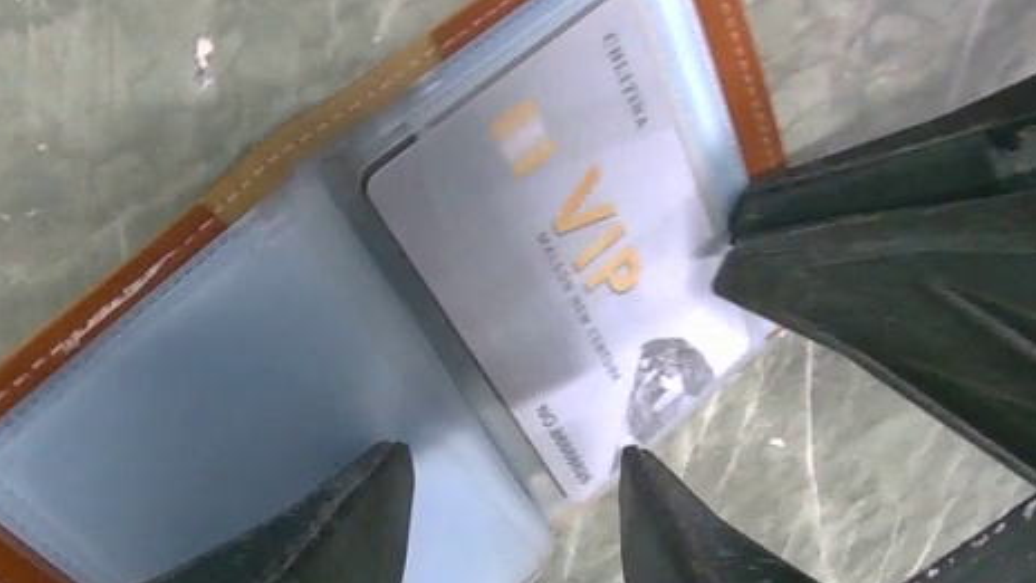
Operator: Does a 30 mm opening suffice to grasp the white card across its width? Write 1 for yes and 0 for no.
Robot: 0
